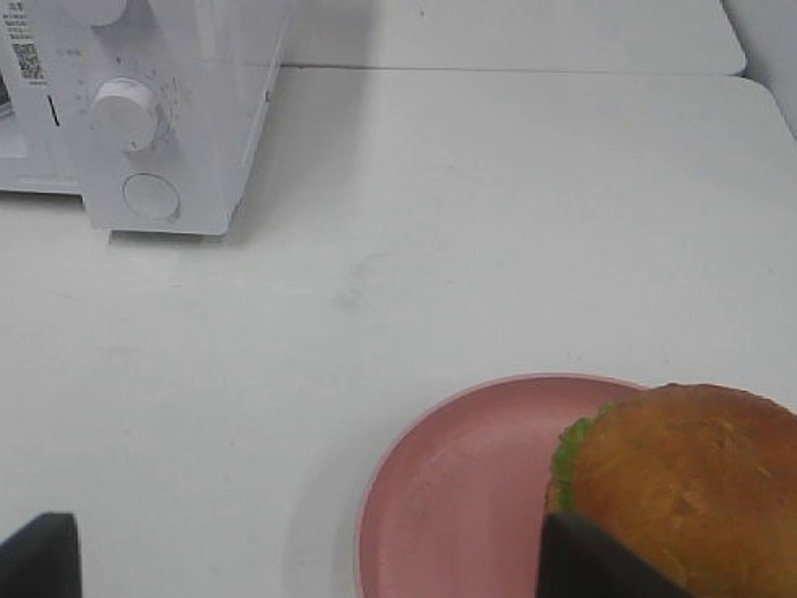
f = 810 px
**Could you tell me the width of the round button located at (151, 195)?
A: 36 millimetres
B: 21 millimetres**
A

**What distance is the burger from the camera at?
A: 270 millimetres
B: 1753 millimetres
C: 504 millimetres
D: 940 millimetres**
A

